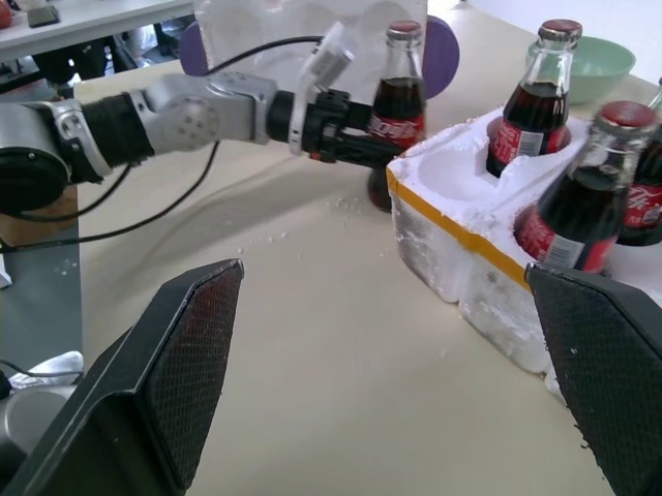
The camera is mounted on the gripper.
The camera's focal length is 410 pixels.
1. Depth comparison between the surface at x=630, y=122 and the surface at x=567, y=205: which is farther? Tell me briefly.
The surface at x=567, y=205, I'd say.
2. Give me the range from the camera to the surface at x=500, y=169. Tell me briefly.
About 34.3 cm.
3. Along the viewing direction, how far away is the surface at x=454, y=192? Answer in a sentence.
The surface at x=454, y=192 sits about 32.4 cm away.
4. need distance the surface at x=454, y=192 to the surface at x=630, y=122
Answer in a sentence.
The distance is about 13.4 cm.
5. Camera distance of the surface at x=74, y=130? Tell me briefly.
Around 32.7 cm.
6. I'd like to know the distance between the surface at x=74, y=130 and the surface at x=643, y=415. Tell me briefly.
Close to 38.6 cm.
